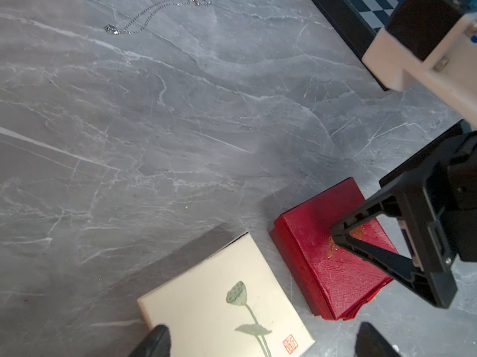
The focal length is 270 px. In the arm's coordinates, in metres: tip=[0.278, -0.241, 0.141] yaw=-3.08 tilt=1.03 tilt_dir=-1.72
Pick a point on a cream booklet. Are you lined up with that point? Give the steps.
Cream booklet: pixel (240, 335)
Spot straight below the gripper: (216, 343)
Offset right in the picture ≈ 0.015 m
Offset up in the picture ≈ 0.004 m
Picture right, in the arm's axes = (cos(yaw), sin(yaw)) = (cos(-3.08), sin(-3.08)) = (-0.998, -0.062)
Picture up, in the arm's axes = (-sin(yaw), cos(yaw)) = (0.062, -0.998)
Move = offset right × picture right + offset up × picture up = 0.015 × (-0.998, -0.062) + 0.004 × (0.062, -0.998) = (-0.015, -0.005) m
New position = tip + move = (0.278, -0.241) + (-0.015, -0.005) = (0.263, -0.246) m
Length of the move = √((-0.015)² + (-0.005)²) = 0.016 m
Lined up (within 0.02 m)? 0.016 < 0.02, so yes
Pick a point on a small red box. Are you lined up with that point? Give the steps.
Small red box: pixel (338, 281)
Spot straight below the gripper: (216, 343)
Offset right in the picture ≈ 0.095 m
Offset up in the picture ≈ 0.041 m
Picture right, in the arm's axes = (cos(yaw), sin(yaw)) = (cos(-3.08), sin(-3.08)) = (-0.998, -0.062)
Picture up, in the arm's axes = (-sin(yaw), cos(yaw)) = (0.062, -0.998)
Move = offset right × picture right + offset up × picture up = 0.095 × (-0.998, -0.062) + 0.041 × (0.062, -0.998) = (-0.092, -0.047) m
New position = tip + move = (0.278, -0.241) + (-0.092, -0.047) = (0.186, -0.288) m
Length of the move = √((-0.092)² + (-0.047)²) = 0.103 m
Lined up (within 0.02 m)? 0.103 ≥ 0.02, so no
